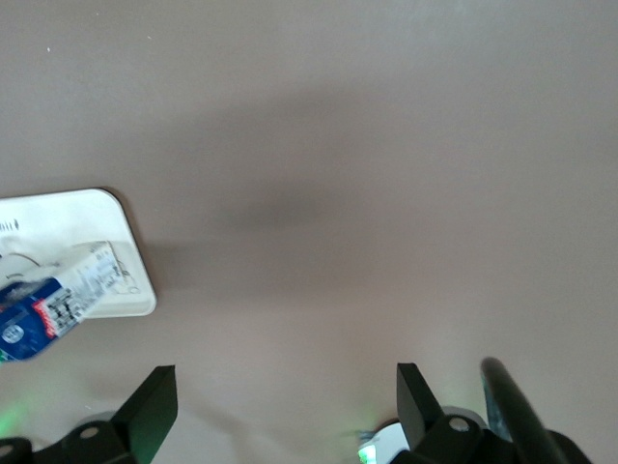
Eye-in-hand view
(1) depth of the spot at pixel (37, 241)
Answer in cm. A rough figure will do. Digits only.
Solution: 58
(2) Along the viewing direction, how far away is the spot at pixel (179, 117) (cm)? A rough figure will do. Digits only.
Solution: 48
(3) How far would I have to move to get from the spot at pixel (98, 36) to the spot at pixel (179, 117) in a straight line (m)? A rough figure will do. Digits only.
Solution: 0.13
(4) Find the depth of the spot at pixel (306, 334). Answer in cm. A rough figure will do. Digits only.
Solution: 61
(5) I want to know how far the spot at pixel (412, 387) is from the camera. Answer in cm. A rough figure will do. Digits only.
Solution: 13
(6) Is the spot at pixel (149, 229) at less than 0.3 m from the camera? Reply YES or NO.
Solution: NO
